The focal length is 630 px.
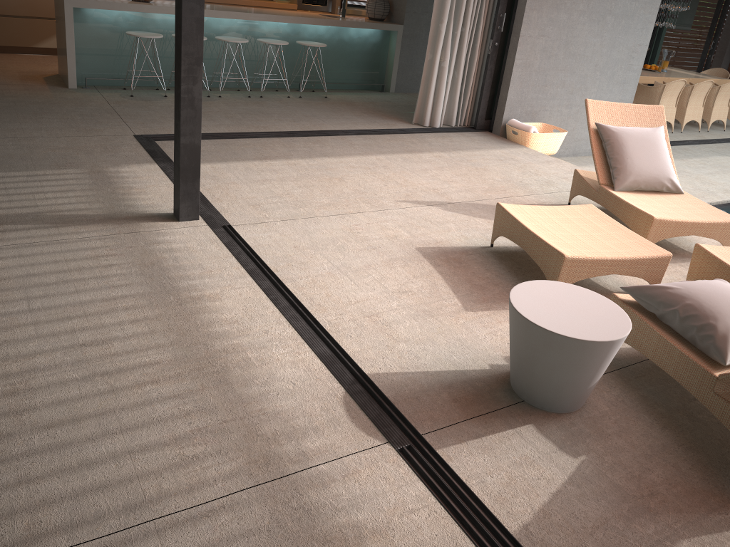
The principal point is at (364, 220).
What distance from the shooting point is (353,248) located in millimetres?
3738

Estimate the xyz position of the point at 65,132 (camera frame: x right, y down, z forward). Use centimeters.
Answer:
(-245, -73, 515)

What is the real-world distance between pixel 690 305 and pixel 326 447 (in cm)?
160

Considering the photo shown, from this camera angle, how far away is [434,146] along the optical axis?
6.26 m

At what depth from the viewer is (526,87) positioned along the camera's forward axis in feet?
22.9

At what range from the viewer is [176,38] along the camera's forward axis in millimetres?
3435

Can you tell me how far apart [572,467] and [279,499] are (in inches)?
40.9

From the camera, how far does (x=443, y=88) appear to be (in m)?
6.80

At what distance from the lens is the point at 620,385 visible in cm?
274

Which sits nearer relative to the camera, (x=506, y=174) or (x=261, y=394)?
(x=261, y=394)

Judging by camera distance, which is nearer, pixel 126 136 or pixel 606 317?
pixel 606 317

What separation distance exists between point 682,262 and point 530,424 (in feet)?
7.66

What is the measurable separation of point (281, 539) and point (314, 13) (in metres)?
7.51

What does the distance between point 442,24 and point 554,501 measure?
17.6 ft

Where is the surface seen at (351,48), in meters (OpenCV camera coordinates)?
(-0.18, -2.28, 8.30)

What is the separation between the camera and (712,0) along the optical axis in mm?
13787

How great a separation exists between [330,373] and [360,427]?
0.33 metres

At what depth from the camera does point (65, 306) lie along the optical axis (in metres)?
2.76

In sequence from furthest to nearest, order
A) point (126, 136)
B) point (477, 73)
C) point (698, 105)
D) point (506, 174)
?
1. point (698, 105)
2. point (477, 73)
3. point (506, 174)
4. point (126, 136)

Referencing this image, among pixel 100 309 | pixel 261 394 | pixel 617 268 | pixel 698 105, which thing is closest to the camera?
pixel 261 394

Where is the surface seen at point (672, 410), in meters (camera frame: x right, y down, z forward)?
(1.28, 0.79, 2.62)

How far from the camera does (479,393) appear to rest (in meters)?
2.56

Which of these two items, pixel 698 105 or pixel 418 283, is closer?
pixel 418 283
